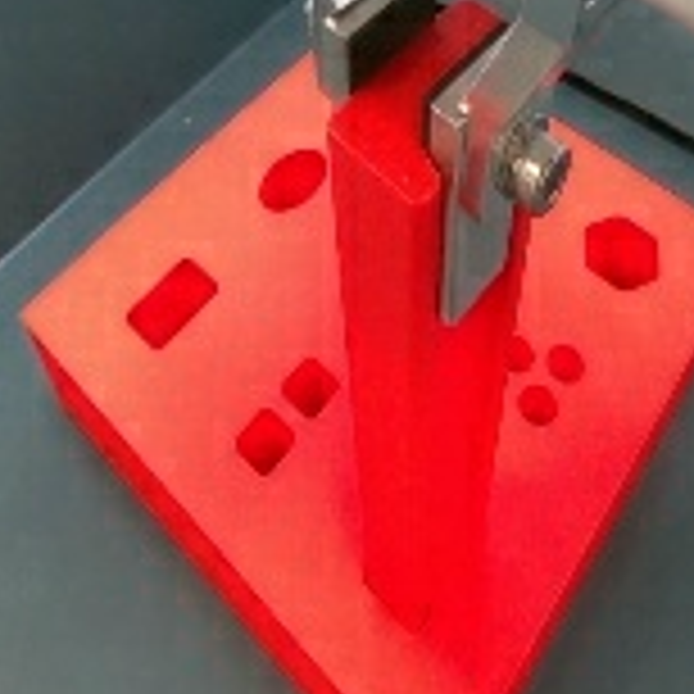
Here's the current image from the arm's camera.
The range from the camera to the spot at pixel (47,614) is twenty-nine centimetres.
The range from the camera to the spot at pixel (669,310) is twenty-nine centimetres.
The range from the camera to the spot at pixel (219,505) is twenty-six centimetres.
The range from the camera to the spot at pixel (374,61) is thirteen centimetres.
